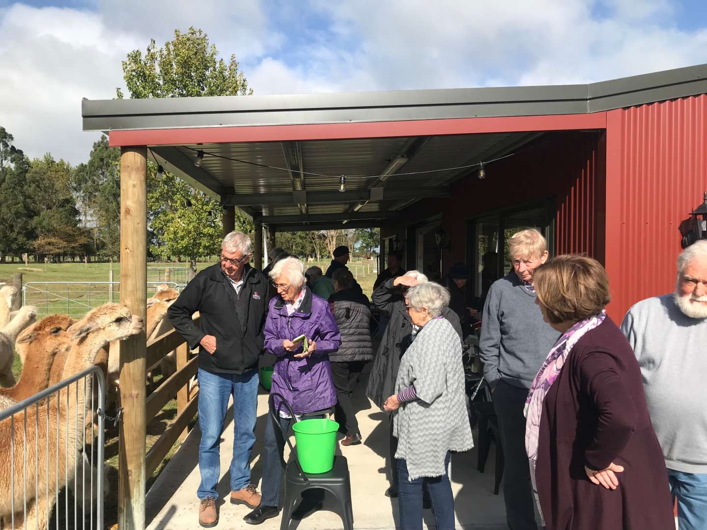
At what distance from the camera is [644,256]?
391 cm

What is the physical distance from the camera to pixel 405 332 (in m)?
3.71

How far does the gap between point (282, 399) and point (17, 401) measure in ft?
7.56

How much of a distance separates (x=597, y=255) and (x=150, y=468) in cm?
387

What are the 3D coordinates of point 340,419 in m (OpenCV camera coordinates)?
(-0.13, 1.59, 5.25)

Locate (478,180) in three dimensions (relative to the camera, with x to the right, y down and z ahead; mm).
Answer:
(1693, -1143, 6906)

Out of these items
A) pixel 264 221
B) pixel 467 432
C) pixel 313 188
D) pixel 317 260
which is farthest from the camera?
pixel 317 260

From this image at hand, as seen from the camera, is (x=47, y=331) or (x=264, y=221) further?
(x=264, y=221)

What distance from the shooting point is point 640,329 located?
2338 millimetres

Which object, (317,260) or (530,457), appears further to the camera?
(317,260)

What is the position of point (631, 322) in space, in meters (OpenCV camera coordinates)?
(1.31, 0.27, 2.41)

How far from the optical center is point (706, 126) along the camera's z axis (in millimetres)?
3865

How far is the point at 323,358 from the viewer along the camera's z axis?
11.8ft

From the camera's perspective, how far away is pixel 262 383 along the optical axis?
6.86m

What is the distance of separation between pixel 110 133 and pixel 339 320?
8.74ft

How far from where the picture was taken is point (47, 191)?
58656 mm

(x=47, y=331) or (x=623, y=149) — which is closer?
(x=623, y=149)

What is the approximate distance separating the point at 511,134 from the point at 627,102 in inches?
42.1

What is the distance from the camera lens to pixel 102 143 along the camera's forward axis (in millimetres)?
66562

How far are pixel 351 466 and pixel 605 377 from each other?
331cm

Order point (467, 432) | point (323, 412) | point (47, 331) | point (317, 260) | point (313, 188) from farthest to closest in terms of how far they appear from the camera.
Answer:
point (317, 260) → point (313, 188) → point (47, 331) → point (323, 412) → point (467, 432)

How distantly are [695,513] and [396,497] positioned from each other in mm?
2233

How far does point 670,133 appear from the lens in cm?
389
